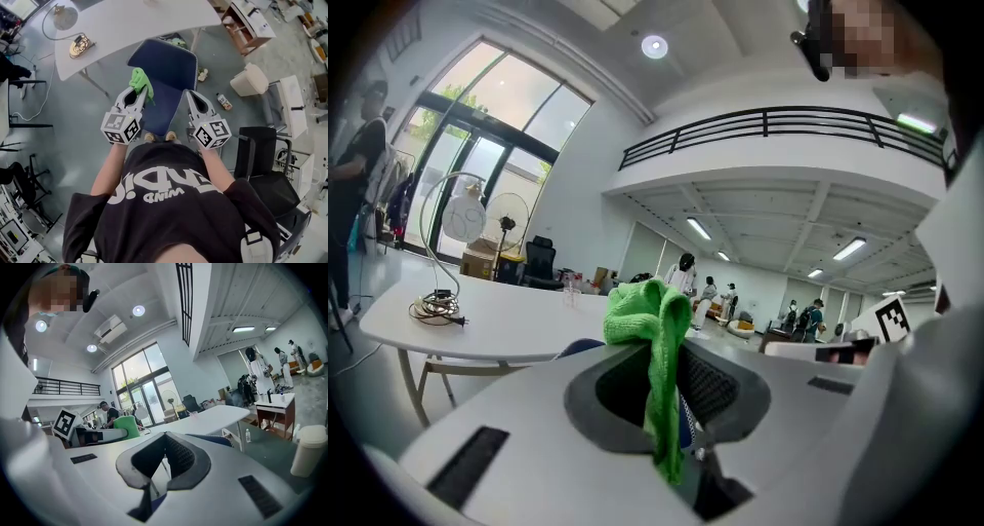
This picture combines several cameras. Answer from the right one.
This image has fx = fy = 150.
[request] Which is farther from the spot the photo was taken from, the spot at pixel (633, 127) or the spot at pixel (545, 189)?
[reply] The spot at pixel (633, 127).
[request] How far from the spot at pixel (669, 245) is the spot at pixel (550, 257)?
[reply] Around 12.9 feet.
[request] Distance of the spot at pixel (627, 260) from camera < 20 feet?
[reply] Yes.
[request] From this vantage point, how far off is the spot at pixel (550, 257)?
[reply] Around 7.2 feet.
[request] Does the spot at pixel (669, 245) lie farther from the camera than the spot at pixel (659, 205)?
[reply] Yes.
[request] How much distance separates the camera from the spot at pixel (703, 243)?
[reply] Around 18.0 feet.
